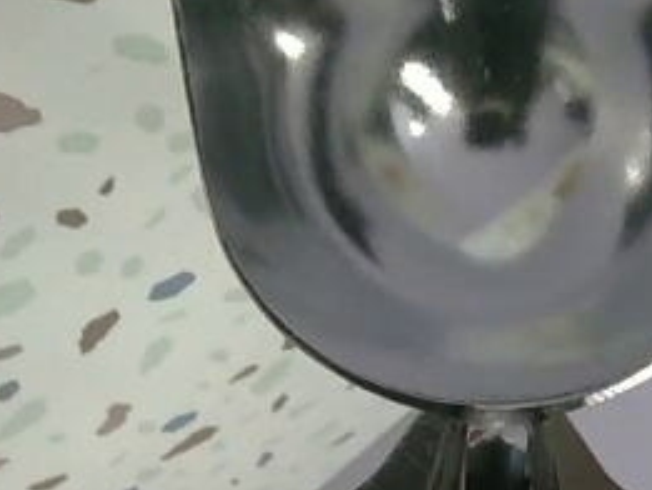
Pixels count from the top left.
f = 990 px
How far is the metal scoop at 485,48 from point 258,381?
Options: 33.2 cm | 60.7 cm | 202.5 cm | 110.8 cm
33.2 cm
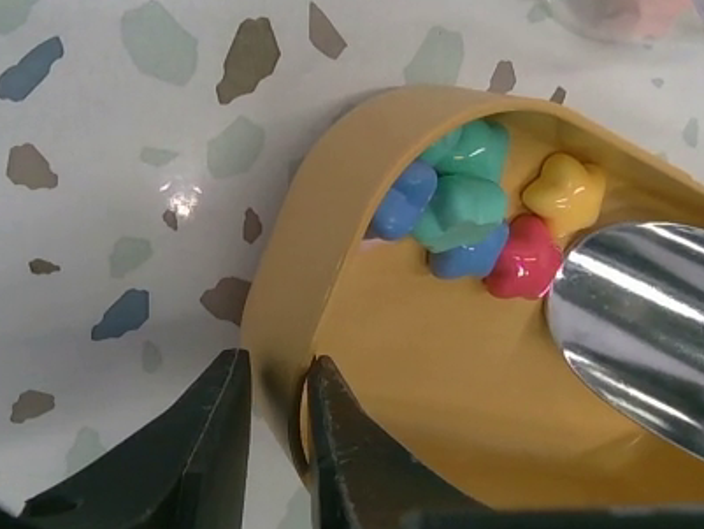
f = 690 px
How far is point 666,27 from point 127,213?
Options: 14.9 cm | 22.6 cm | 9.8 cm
14.9 cm
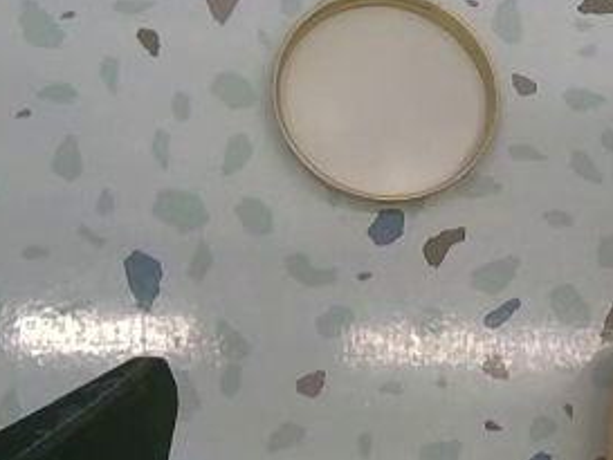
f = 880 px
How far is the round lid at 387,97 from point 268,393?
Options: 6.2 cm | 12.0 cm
12.0 cm
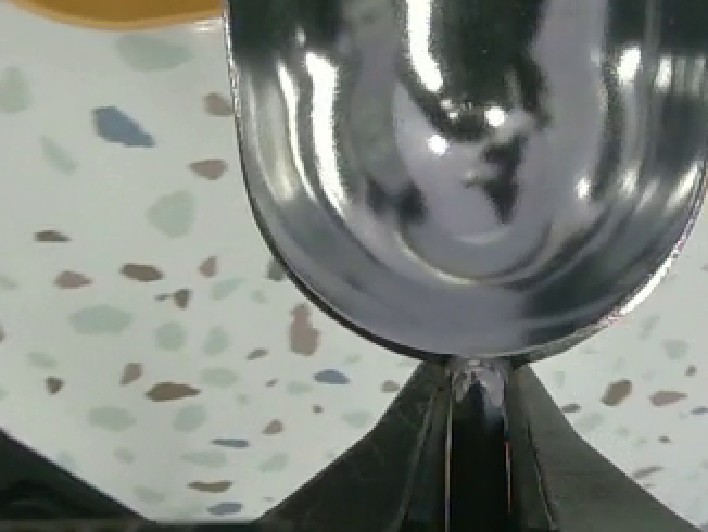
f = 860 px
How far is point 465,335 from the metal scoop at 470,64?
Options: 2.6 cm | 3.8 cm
3.8 cm
